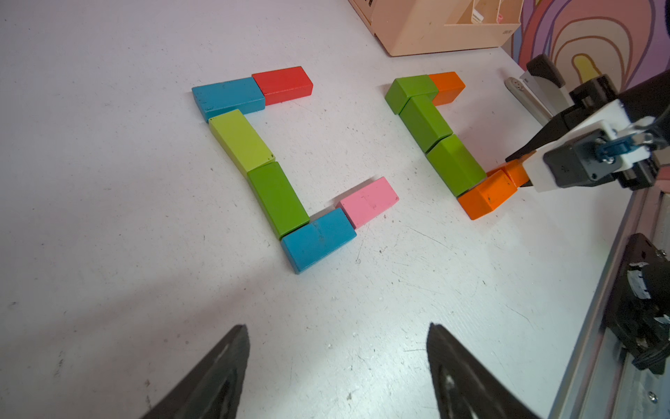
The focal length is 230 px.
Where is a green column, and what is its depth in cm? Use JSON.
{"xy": [440, 144], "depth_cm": 27.7}
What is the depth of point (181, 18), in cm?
26.8
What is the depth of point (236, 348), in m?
0.086
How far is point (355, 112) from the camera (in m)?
0.290
